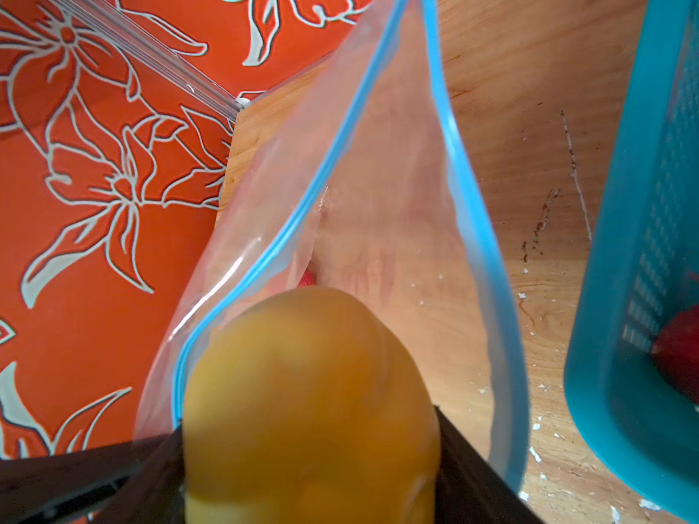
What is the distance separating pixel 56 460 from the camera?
0.277ft

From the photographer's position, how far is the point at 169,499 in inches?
2.71

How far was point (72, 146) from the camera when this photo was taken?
421 millimetres

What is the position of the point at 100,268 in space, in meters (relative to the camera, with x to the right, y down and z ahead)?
(-0.425, 0.010, 0.454)

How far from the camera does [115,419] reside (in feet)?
1.562

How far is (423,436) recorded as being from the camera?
7.5cm

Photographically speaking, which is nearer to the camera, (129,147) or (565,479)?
(565,479)

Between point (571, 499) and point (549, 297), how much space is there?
0.122 meters

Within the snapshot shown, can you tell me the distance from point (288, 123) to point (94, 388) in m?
0.531

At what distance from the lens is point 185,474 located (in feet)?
0.225

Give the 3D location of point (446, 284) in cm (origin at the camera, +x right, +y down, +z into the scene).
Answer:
(8.6, 1.9, 28.3)

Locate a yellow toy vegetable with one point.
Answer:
(305, 377)

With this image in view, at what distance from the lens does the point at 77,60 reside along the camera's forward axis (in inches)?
16.61

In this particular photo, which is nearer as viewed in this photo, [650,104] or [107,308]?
[650,104]

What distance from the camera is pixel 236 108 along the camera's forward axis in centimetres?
62.8

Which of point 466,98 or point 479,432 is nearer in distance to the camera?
point 479,432

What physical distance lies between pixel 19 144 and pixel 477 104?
0.613m

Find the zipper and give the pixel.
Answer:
[464, 181]

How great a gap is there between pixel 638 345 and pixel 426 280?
0.150 m
